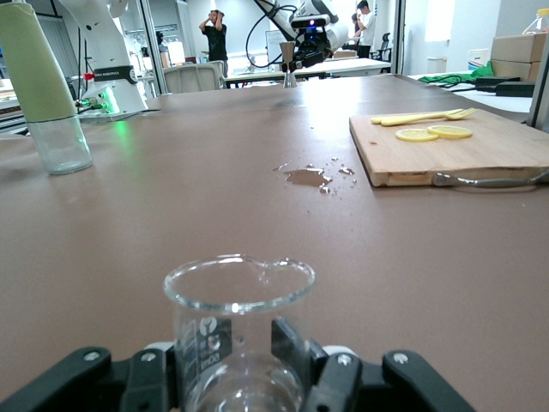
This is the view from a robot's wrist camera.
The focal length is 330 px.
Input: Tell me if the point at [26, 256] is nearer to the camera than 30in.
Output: yes
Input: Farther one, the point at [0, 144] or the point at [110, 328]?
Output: the point at [0, 144]
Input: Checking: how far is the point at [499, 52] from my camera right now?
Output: around 42.4in
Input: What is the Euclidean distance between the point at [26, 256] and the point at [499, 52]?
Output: around 53.2in
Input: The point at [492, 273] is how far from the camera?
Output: around 8.4in
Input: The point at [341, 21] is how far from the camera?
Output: around 37.4in
